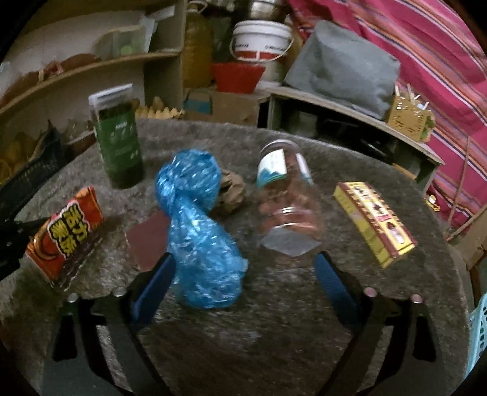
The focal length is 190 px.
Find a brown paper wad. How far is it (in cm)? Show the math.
Position in the image: (231, 195)
Opposite edges: (229, 213), (235, 173)
Span in the image = √((235 - 229)² + (213 - 173)²) = 40 px
Actual span ≈ 3.9 cm
Depth = focal length · actual span / span in the image = 190 · 3.9 / 40 = 18.5 cm
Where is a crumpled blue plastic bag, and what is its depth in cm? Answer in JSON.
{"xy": [198, 228], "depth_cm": 12.6}
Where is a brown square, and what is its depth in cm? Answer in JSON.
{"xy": [149, 241], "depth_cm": 14.6}
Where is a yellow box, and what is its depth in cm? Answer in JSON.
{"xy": [374, 222], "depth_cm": 16.6}
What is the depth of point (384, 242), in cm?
14.7
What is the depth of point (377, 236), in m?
0.16
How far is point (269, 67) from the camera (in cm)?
72.1
